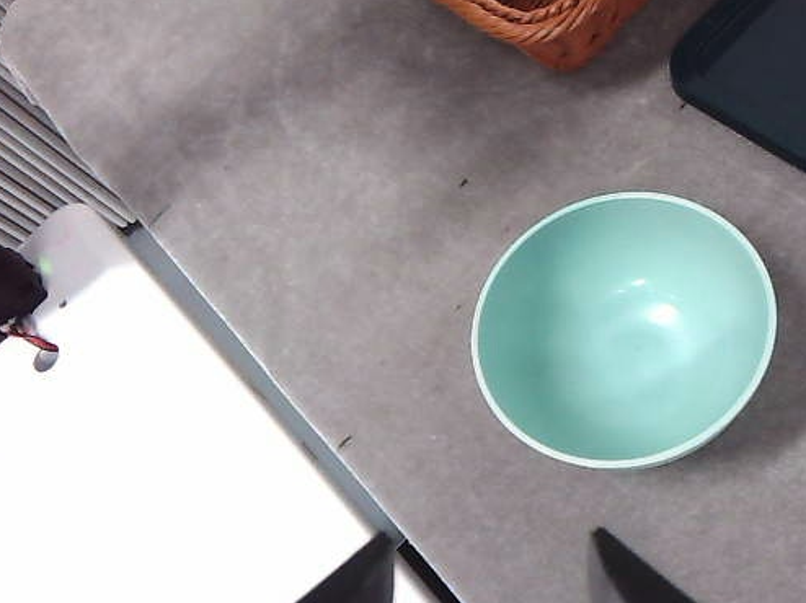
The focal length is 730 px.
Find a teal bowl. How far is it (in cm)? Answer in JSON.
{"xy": [625, 328], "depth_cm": 34.7}
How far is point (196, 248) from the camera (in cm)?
45.9
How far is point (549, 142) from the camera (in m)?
0.40
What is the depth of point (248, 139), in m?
0.48
